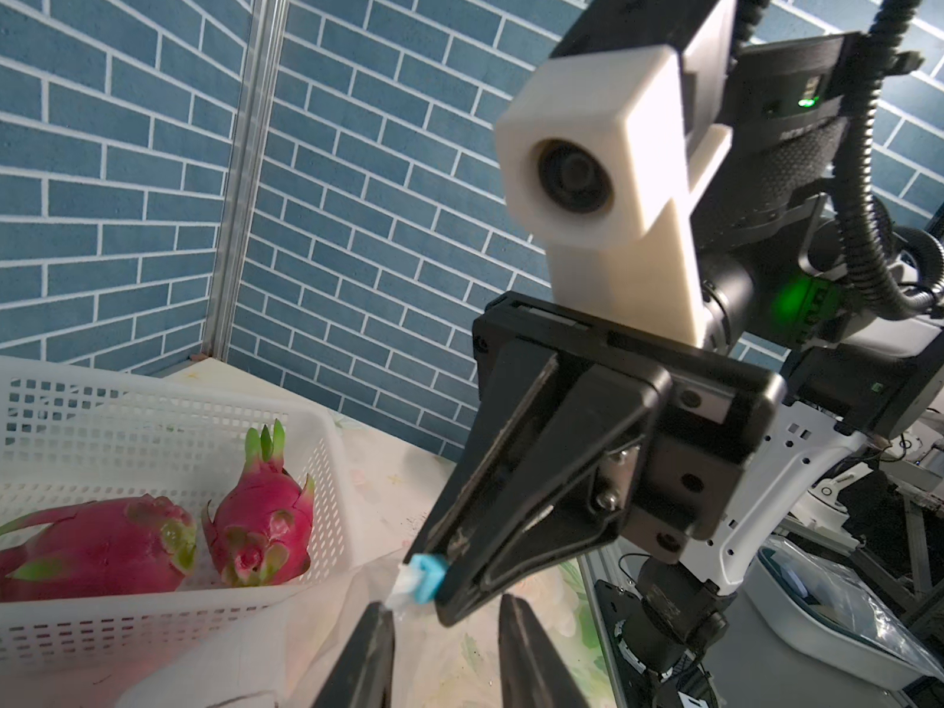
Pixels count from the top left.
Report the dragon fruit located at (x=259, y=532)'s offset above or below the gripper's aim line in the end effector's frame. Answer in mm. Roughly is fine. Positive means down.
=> 169
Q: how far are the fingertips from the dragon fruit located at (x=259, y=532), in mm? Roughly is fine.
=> 292
